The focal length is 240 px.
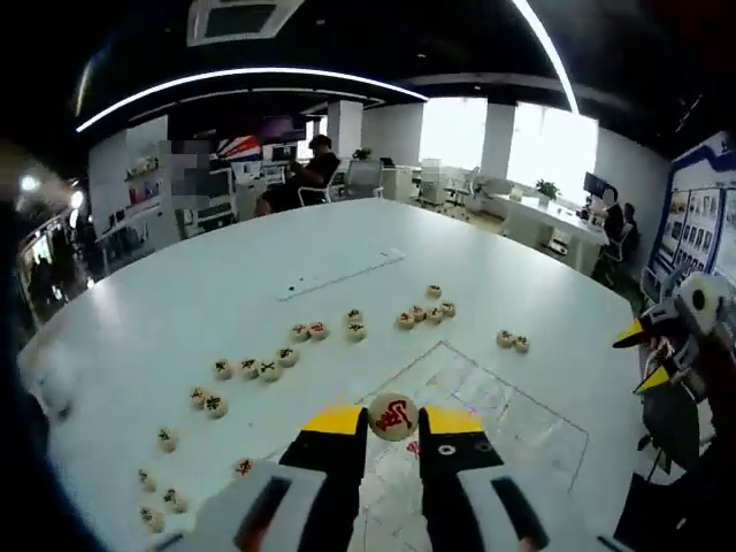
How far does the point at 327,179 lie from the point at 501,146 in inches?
139.45

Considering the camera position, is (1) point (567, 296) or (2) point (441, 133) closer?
(1) point (567, 296)

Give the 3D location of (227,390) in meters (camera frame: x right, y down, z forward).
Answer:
(-0.183, 0.106, 0.222)

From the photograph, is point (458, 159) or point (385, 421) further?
point (458, 159)

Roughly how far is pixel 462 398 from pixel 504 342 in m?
0.12

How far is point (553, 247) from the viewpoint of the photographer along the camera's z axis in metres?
3.15

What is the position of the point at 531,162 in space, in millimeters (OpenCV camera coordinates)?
(2604, -2422, 3254)

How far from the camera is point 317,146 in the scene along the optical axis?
77.69 inches

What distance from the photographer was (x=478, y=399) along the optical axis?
9.52 inches

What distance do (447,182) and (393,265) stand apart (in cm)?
436.8

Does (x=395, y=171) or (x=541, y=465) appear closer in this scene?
(x=541, y=465)

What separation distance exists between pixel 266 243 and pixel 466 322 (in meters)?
0.53

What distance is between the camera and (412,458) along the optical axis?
0.609 feet

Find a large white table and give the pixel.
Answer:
(171,311)

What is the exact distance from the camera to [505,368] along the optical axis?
28.1 centimetres

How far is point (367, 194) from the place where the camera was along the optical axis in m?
2.70

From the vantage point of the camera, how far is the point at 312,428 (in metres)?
0.09

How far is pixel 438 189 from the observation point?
4.11 metres

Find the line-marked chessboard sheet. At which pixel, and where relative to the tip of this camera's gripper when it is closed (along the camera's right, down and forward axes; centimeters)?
[506, 414], offset (13.6, 7.8, 9.9)
